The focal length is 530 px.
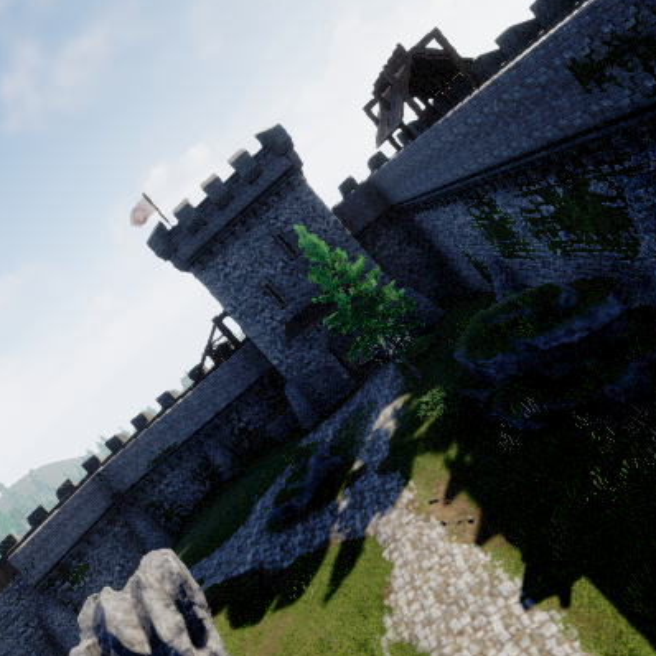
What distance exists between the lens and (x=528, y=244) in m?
25.2

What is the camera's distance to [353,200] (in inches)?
1504

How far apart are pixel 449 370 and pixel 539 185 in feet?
37.1

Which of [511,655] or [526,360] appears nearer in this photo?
[511,655]

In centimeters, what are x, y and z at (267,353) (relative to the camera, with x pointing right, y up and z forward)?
(-437, -173, 3674)

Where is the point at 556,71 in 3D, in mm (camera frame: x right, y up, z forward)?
(5711, 6568, 14121)

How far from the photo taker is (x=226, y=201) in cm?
3411

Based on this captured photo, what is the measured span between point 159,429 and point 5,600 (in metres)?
15.0

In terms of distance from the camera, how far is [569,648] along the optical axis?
1238 centimetres

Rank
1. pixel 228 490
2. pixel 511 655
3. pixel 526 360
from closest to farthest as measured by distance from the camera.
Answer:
pixel 511 655 < pixel 526 360 < pixel 228 490

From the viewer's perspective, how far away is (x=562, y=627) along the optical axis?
1291cm

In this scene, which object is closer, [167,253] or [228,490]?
[167,253]

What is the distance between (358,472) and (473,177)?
14297 mm

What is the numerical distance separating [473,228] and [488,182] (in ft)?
20.6

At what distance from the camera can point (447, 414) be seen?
24.5 meters

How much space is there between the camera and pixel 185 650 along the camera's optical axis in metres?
13.1

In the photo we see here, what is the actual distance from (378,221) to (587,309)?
21740 millimetres

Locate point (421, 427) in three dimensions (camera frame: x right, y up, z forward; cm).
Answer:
(408, -451, 2510)

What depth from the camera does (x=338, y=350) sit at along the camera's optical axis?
4538cm

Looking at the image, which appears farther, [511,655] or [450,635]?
[450,635]

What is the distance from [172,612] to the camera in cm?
1371

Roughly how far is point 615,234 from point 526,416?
670 cm

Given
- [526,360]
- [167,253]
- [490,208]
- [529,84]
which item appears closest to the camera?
[529,84]
